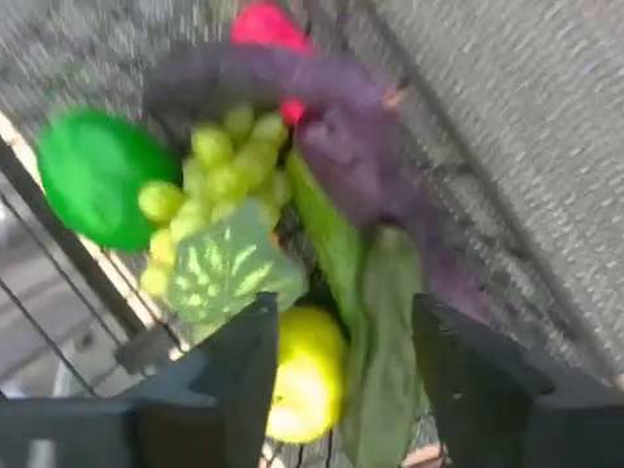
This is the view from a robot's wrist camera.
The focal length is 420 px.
**Question:** how much left or right till im lined up with the dark green long vegetable at <384, 377>
[mm]
**Answer:** 28 millimetres right

**Question:** The dark green long vegetable at <384, 377>: how far above or below the gripper axis, as the wrist camera sees it, in mm?
**Answer:** 90 millimetres down

**Question:** how much further forward from the fingertips to the dark green long vegetable at <384, 377>
[mm]
**Answer:** around 84 millimetres

